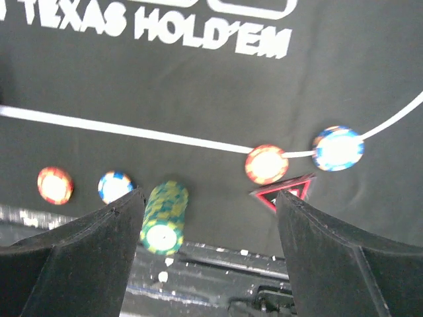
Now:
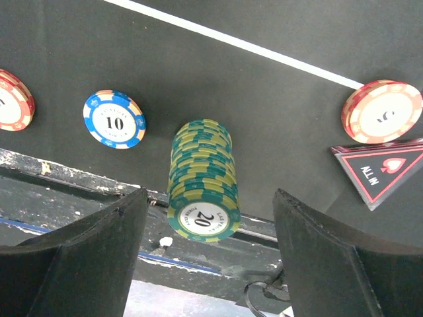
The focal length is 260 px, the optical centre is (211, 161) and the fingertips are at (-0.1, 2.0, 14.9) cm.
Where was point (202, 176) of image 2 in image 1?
[157, 212]
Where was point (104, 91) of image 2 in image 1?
[109, 172]
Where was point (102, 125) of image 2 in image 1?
[109, 192]
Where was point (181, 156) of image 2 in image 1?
[149, 204]
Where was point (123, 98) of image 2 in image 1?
[120, 174]
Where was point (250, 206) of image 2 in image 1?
[214, 238]
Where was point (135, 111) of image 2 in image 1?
[127, 180]
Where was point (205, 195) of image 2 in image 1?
[157, 222]
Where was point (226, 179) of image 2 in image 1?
[171, 212]
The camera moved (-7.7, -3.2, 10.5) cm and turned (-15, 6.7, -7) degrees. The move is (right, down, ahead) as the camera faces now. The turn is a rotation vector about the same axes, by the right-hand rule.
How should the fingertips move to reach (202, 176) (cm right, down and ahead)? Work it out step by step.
In image 1: (157, 212)
Lens distortion: small
Without the rotation = (157, 212) rotated by (15, -6.7, 7) degrees = (123, 135)
Shift in x = 123 - 202 = -79 px
Pixels from centre = 123 - 211 = -88 px
Depth = (focal length · move right - pixels from centre · move ahead) / shift = (260 · (-7.7) - (-88) · 10.5) / (-79) = (-2002 - (-924)) / (-79) = -1078 / (-79) = 13.6 cm
Right of the camera = (x - centre x) · depth / focal length = (202 - 211) · 13.6 / 260 = -0.5 cm
Down from the camera = (y - centre y) · depth / focal length = (176 - 161) · 13.6 / 260 = 0.8 cm
From the fingertips = (right, down, depth) - fingertips = (-0.5, 0.8, 13.6) - (-0.1, 2.0, 14.9) = (-0.4, -1.2, -1.3) cm
Would closing now pinch that exact spot? maybe
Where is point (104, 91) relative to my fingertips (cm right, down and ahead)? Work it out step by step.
In image 1: (109, 172)
Lens distortion: small
Without the rotation = (109, 172) rotated by (15, -6.7, 7) degrees = (72, 86)
Shift in x = 72 - 104 = -32 px
Pixels from centre = 72 - 211 = -139 px
Depth = (focal length · move right - pixels from centre · move ahead) / shift = (260 · (-7.7) - (-139) · 10.5) / (-32) = (-2002 - (-1459.5)) / (-32) = -542.5 / (-32) = 17.0 cm
Right of the camera ≈ -7.1 cm
Down from the camera ≈ -4.6 cm
From the fingertips = (right, down, depth) - fingertips = (-7.1, -4.6, 17.0) - (-0.1, 2.0, 14.9) = (-7.0, -6.6, 2.1) cm
Would closing now pinch that exact spot? no
